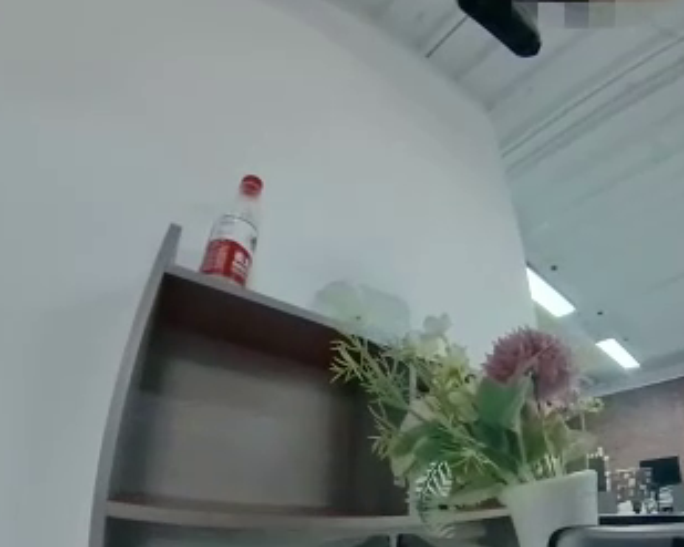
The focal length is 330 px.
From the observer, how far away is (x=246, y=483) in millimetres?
301

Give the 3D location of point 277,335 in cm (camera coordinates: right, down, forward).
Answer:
(-7.0, 6.5, 36.0)

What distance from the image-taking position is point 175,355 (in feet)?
1.090

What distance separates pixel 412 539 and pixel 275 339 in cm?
30.3

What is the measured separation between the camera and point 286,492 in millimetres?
315

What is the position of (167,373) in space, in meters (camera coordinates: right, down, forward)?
(-0.181, 0.092, 0.319)

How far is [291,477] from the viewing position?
12.88 inches

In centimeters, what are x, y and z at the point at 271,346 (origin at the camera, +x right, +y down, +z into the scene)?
(-8.2, 8.0, 37.5)

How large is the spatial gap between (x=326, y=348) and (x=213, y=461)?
173 mm

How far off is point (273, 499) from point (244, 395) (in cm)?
11.9

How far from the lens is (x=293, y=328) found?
13.77 inches

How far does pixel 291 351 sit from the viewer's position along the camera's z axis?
14.99 inches

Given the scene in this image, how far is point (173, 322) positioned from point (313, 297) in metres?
0.187

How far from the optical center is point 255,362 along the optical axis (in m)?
0.373

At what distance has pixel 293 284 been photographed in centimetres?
46.2

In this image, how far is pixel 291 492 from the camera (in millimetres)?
317
